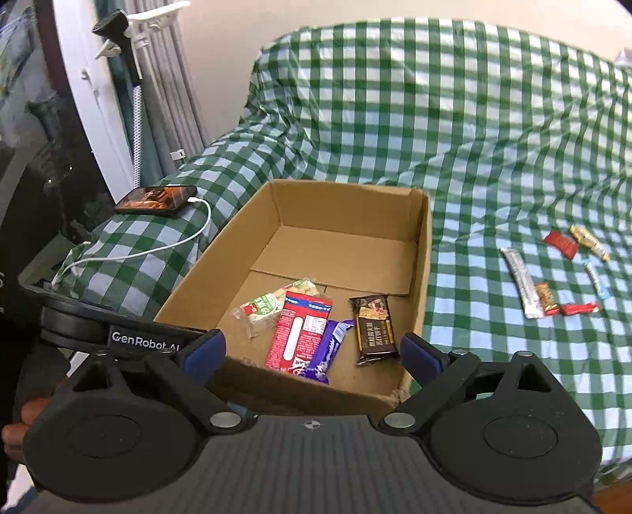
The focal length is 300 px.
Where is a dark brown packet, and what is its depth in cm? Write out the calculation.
Pixel: (374, 327)
Edge pixels: (356, 331), (392, 327)
Span in the image = √((392 − 356)² + (331 − 327)²) = 36 px
Physical span ≈ 4.4 cm
Depth = focal length × physical span ÷ span in the image = 300 × 4.4 ÷ 36 = 36.7 cm
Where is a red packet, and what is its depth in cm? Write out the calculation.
Pixel: (301, 324)
Edge pixels: (277, 327), (320, 340)
Span in the image = √((320 − 277)² + (340 − 327)²) = 45 px
Physical span ≈ 5.6 cm
Depth = focal length × physical span ÷ span in the image = 300 × 5.6 ÷ 45 = 37.3 cm
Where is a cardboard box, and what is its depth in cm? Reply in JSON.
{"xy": [358, 240], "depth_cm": 51.3}
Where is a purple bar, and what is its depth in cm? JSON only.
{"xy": [334, 332], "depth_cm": 34.7}
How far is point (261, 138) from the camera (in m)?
0.645
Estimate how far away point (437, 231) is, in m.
0.541
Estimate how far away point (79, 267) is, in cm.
32.6
